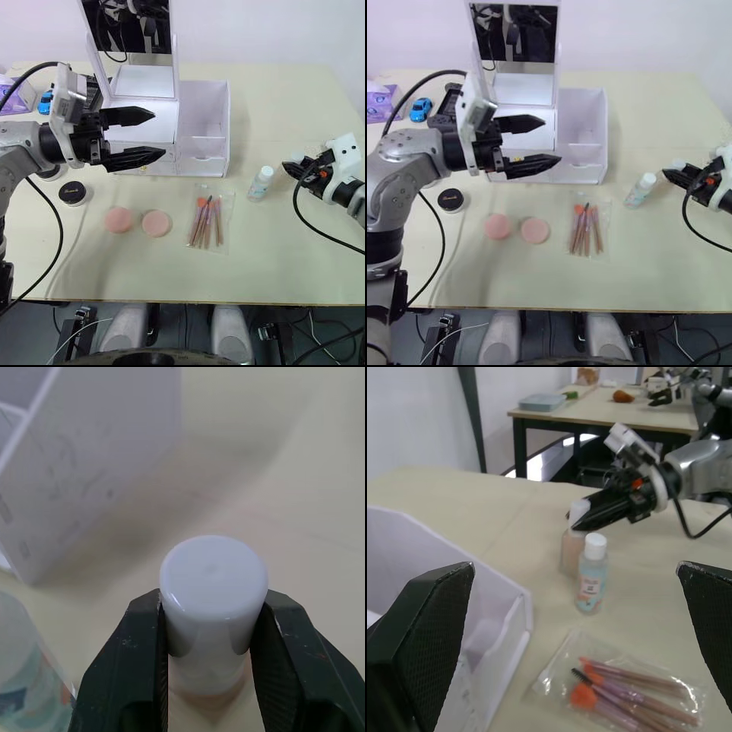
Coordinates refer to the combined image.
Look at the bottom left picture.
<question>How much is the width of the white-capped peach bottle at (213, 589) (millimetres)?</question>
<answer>Approximately 21 mm</answer>
